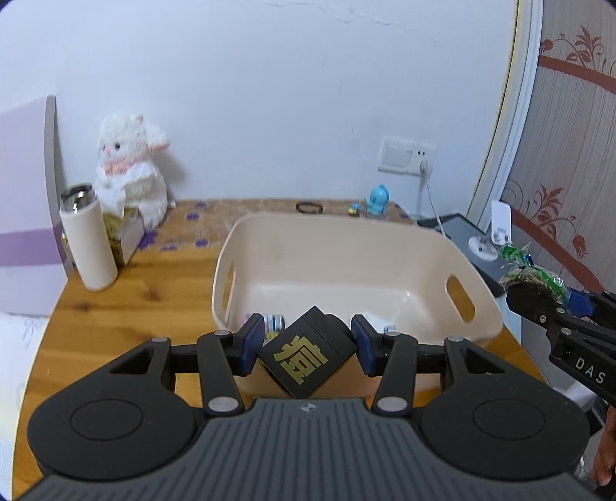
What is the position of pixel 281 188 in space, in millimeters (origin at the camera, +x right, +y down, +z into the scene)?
(-64, -149, 674)

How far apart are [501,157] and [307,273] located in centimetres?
77.1

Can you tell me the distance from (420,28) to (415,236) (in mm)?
530

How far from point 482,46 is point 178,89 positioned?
0.788m

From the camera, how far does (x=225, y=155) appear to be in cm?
59.0

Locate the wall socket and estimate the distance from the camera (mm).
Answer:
(408, 158), 699 mm

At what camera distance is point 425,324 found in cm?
39.2

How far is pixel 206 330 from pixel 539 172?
927 mm

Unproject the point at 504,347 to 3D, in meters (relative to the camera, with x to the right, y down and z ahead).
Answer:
(0.318, 0.156, 0.366)

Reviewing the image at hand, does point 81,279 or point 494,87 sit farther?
point 494,87

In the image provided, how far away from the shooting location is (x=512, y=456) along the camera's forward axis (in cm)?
3.5

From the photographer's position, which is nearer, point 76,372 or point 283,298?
point 76,372

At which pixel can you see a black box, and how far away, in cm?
[307, 352], 12.3 cm

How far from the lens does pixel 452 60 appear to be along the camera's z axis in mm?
553

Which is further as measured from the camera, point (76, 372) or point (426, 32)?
point (426, 32)

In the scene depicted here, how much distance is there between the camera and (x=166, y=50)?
16.37 inches

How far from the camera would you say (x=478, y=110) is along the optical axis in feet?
2.146

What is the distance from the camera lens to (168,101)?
483 mm

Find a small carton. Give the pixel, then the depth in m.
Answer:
(129, 231), 0.423 m

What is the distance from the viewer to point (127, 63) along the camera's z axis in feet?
1.320
